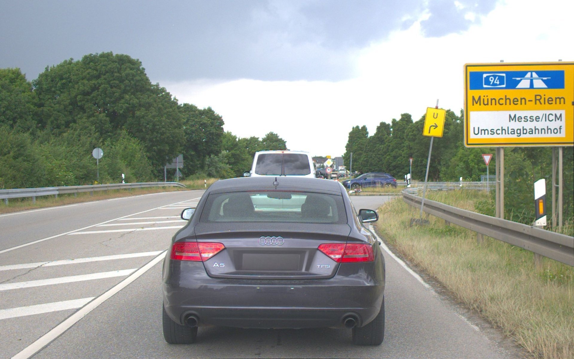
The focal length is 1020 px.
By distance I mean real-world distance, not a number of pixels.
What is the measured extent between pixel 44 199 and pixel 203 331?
33114 mm

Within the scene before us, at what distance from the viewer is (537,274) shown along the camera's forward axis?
1211 centimetres

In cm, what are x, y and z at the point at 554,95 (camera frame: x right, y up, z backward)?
(479, 142, -1819)

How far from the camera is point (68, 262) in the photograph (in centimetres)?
1579

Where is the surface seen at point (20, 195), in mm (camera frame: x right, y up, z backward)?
(-9235, -673, -35784)

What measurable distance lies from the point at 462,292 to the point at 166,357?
4792 mm

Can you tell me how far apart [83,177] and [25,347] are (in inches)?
1810

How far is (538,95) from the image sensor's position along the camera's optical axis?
59.9ft

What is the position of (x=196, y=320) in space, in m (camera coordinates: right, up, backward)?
(-0.65, -1.05, -7.48)

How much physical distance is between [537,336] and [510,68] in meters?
10.5

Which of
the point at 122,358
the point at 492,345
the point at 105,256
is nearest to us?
the point at 122,358

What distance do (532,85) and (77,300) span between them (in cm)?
999

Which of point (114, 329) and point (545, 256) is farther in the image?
point (545, 256)

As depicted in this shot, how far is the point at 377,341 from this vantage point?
8.08 meters

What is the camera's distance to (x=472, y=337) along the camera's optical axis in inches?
360

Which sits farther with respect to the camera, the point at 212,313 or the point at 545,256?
the point at 545,256

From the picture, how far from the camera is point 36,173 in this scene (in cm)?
4389

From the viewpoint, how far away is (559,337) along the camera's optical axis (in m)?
8.00

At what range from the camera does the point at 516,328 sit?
29.9 feet

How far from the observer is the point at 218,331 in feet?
24.6

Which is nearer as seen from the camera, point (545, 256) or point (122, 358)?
point (122, 358)

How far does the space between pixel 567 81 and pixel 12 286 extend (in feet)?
34.4

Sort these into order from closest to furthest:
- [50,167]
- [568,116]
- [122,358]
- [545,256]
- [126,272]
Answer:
[122,358] < [545,256] < [126,272] < [568,116] < [50,167]
